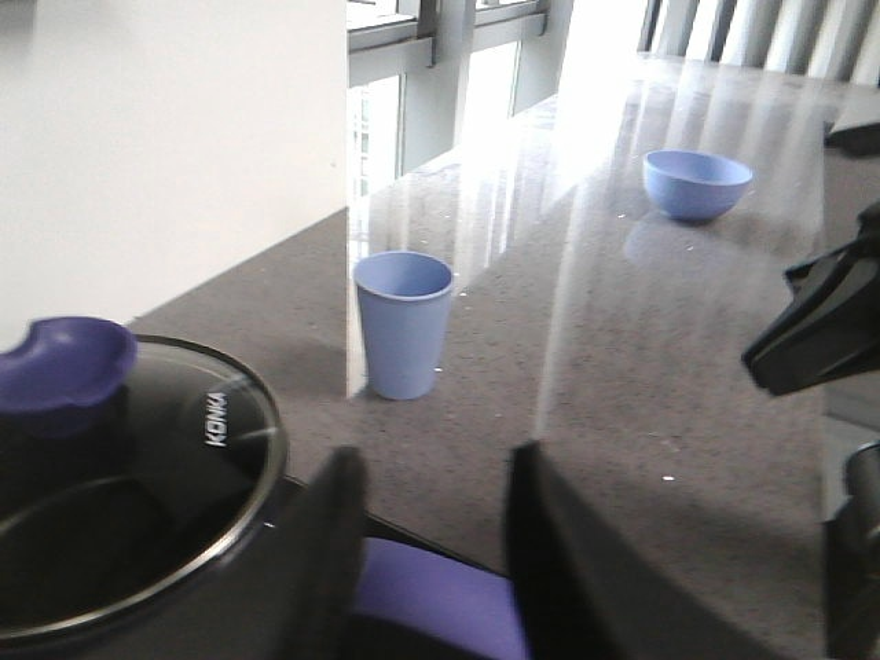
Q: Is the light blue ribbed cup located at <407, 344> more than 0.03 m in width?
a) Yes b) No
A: a) Yes
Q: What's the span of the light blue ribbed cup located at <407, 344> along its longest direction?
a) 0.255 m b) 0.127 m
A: b) 0.127 m
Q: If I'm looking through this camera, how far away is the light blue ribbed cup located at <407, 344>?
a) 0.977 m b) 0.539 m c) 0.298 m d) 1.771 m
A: b) 0.539 m
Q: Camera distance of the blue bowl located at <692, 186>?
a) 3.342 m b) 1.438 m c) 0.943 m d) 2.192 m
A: c) 0.943 m
